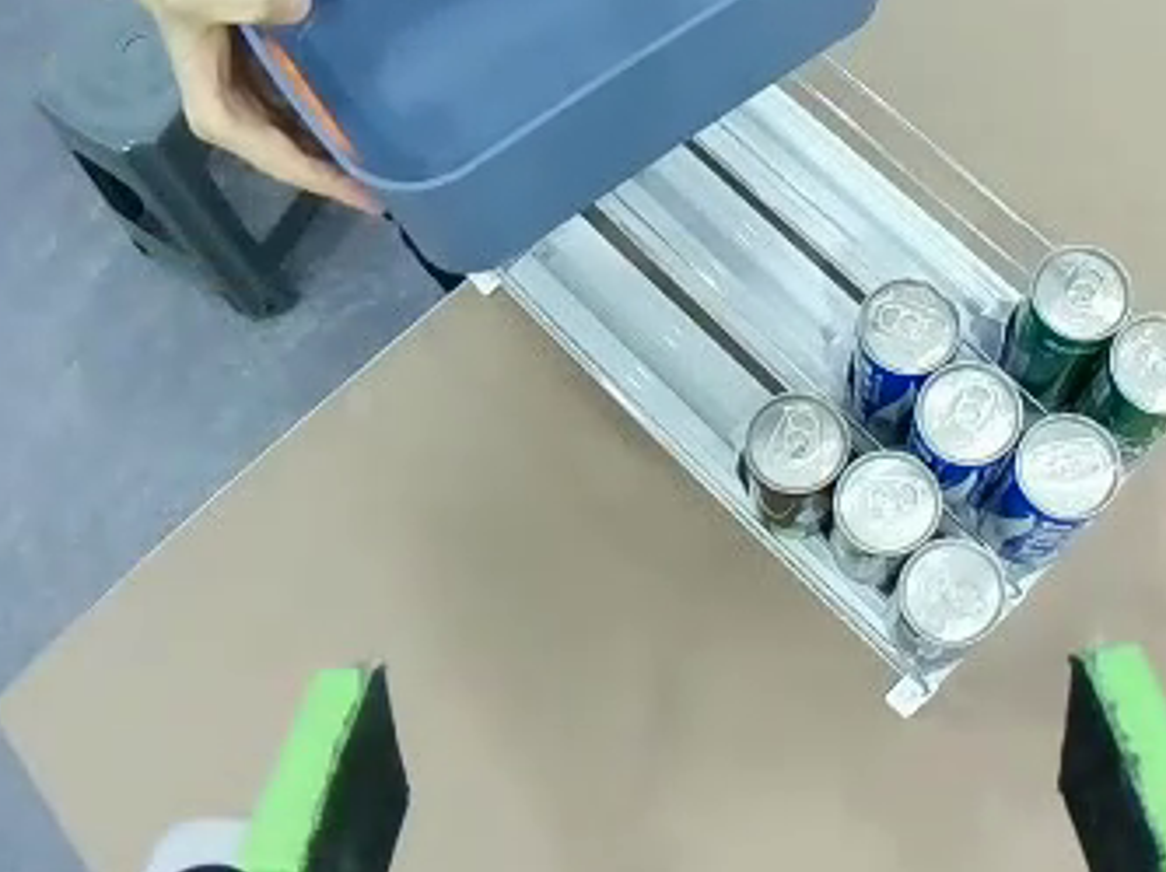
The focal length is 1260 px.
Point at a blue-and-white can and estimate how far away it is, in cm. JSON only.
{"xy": [1066, 471], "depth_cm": 57.9}
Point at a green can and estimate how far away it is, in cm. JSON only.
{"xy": [1153, 379], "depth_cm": 59.2}
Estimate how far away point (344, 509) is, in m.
0.737
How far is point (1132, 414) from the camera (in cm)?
60.0
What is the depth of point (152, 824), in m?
0.666
